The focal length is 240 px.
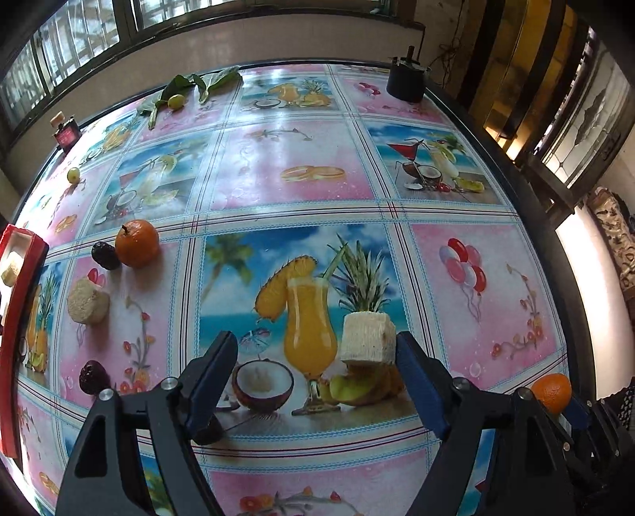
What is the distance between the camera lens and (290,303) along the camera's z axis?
5.38 inches

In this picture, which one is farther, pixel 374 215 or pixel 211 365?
pixel 374 215

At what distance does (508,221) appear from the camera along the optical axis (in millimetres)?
174

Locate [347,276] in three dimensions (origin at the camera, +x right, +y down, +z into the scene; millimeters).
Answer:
(19, 5, 145)

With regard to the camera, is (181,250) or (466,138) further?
(466,138)

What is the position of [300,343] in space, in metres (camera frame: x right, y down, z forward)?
(-0.008, 0.040, 0.126)

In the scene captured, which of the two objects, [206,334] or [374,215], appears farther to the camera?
[374,215]

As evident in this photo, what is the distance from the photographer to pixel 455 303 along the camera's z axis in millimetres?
138

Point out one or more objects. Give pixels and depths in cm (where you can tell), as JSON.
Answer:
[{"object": "black pot", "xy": [406, 81], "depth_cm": 24.3}, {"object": "pale cut fruit chunk", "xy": [366, 337], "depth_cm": 11.0}, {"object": "red tray", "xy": [17, 317]}, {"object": "small bottle", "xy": [66, 131]}]

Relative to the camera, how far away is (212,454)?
0.311 feet

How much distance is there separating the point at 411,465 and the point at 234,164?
251mm

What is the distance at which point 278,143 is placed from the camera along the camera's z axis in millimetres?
203

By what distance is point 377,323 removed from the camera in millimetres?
111

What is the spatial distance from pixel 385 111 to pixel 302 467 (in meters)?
0.34

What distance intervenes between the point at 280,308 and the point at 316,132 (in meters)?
0.17

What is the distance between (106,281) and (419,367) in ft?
0.68

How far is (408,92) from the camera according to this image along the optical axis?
25.8cm

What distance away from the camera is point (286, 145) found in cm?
20.2
